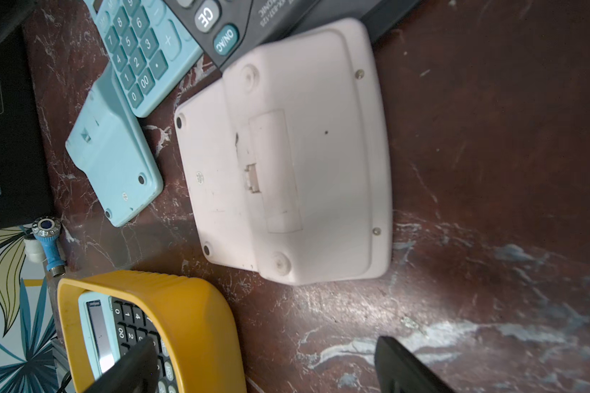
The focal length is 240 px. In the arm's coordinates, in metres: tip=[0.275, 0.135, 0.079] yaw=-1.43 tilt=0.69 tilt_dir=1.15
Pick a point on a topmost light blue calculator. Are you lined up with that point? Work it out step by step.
Topmost light blue calculator: pixel (152, 50)
Where the gripper would land if lowered straight down: (330, 287)
Offset right in the image: about -0.147 m
Offset up in the image: about 0.159 m
Image right, in the arm's axes = (cos(yaw), sin(yaw)) = (cos(-1.43), sin(-1.43)) = (0.140, -0.990)
Image up, in the arm's axes = (-sin(yaw), cos(yaw)) = (0.990, 0.140)
Move = offset right * image right + offset up * image up = -0.147 * (0.140, -0.990) + 0.159 * (0.990, 0.140) = (0.137, 0.168) m
New position = tip + move = (0.275, 0.135) + (0.137, 0.168) = (0.412, 0.303) m
Length of the move = sqrt(0.137^2 + 0.168^2) = 0.217 m
Lined up (within 0.02 m)? 0.217 >= 0.02, so no
